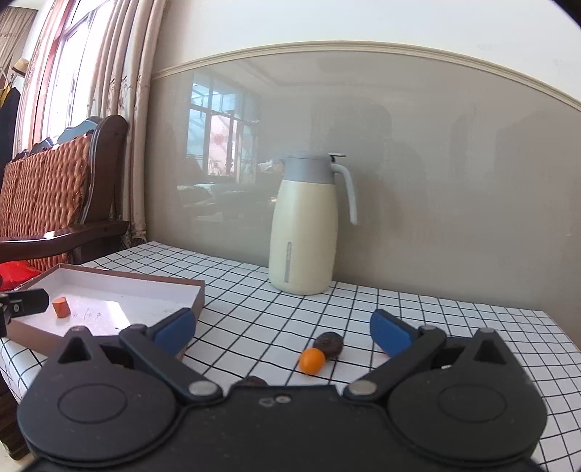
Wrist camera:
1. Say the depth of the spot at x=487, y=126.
roughly 0.428 metres
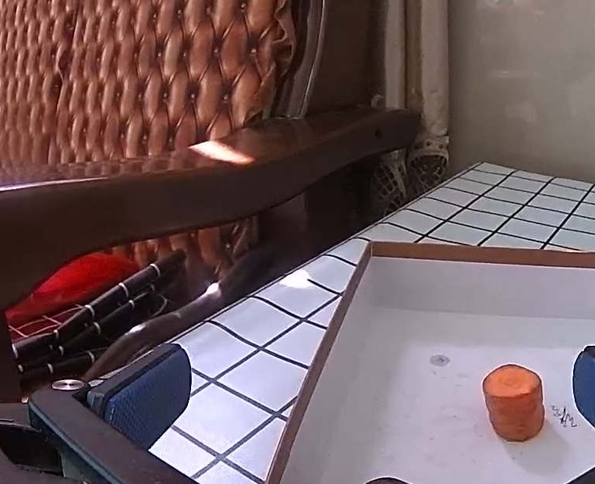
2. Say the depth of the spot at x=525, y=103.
roughly 0.645 metres
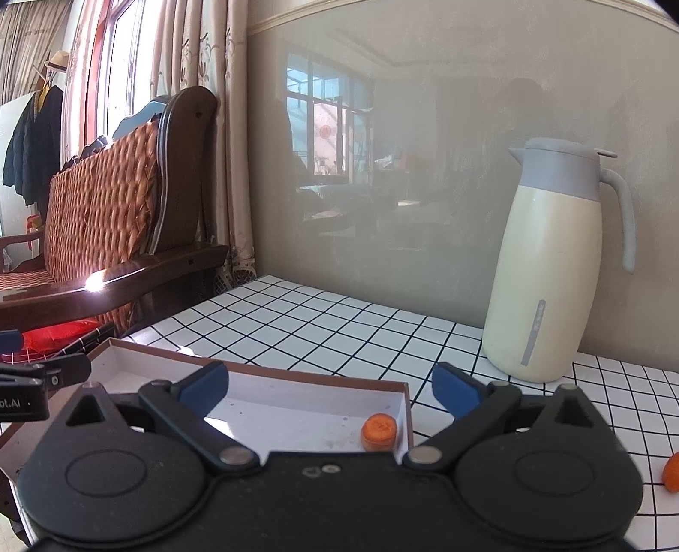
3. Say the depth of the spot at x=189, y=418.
roughly 0.065 metres
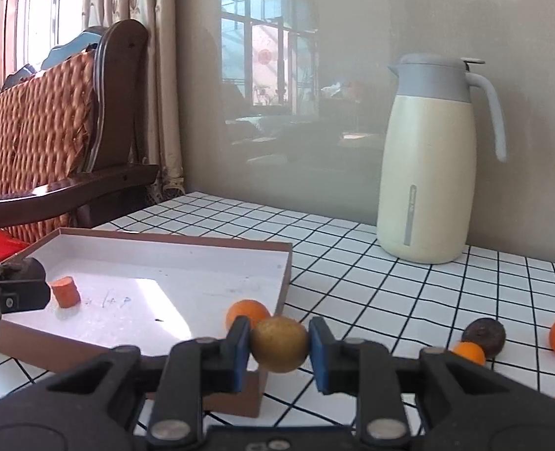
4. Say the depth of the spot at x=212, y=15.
roughly 0.687 metres
